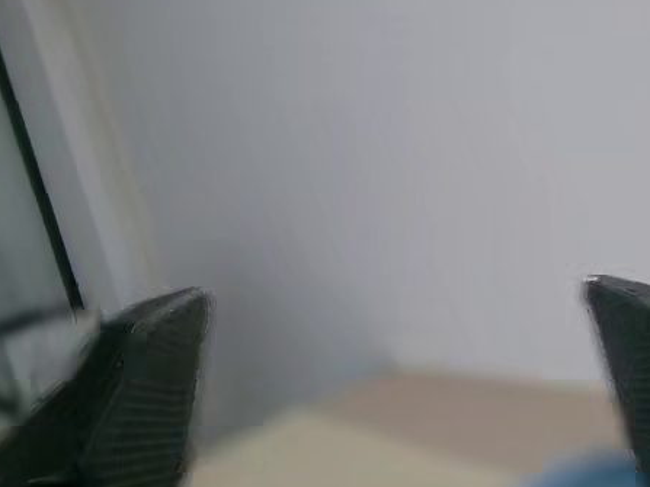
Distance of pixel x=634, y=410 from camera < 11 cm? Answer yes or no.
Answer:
yes
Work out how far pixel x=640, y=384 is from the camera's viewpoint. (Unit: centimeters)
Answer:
8.1 cm
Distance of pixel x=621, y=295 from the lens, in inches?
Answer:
3.4 in
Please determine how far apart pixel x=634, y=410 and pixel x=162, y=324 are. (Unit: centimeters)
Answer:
7.1 cm
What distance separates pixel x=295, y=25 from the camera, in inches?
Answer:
33.4 in
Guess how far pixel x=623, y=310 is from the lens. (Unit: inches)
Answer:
3.4 in
